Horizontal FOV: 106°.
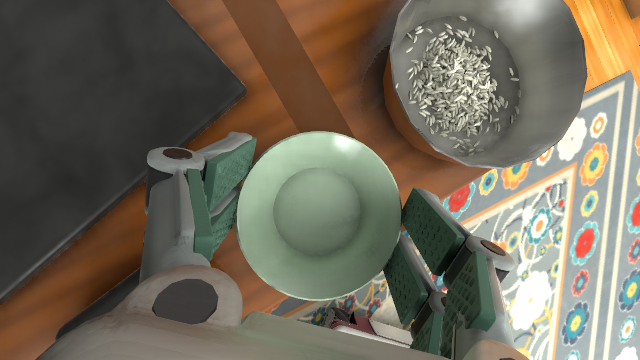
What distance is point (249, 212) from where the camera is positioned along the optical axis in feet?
0.43

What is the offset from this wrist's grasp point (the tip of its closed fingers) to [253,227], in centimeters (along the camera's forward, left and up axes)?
(0.4, 3.8, -0.9)

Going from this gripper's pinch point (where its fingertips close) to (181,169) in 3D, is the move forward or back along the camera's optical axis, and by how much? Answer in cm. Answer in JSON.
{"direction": "back", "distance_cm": 5.7}

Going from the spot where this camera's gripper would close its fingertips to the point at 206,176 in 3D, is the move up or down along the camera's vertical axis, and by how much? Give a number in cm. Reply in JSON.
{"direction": "up", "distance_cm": 1.8}

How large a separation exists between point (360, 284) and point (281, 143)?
86 mm

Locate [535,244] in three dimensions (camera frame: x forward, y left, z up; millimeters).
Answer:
(817, -730, -219)

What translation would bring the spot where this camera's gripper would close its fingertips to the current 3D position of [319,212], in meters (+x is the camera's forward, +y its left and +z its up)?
(0.023, 0.002, -0.004)

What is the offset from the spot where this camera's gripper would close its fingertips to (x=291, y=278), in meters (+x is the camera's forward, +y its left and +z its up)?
(0.003, 0.017, -0.037)

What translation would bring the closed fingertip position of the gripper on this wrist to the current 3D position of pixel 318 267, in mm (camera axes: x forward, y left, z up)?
(14, 2, -35)

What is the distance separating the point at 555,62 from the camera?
179 millimetres

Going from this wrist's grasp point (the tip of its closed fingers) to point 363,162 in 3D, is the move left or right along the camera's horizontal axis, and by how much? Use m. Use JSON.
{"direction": "right", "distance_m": 0.023}

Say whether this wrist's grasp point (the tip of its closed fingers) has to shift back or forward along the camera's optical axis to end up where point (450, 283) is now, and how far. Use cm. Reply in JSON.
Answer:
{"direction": "back", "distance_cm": 3.6}

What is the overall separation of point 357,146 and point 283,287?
0.277ft

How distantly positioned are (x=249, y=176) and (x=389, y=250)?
85mm

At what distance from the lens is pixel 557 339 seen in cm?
82.0

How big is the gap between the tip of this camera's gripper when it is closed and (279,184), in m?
0.04

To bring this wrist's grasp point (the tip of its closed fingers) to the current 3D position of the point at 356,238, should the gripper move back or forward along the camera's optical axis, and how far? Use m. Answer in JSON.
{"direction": "forward", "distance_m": 0.022}

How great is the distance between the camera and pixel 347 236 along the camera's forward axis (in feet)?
0.50

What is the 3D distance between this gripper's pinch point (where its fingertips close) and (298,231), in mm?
30

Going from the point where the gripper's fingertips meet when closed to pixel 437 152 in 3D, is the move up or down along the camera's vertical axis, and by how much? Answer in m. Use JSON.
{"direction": "up", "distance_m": 0.035}
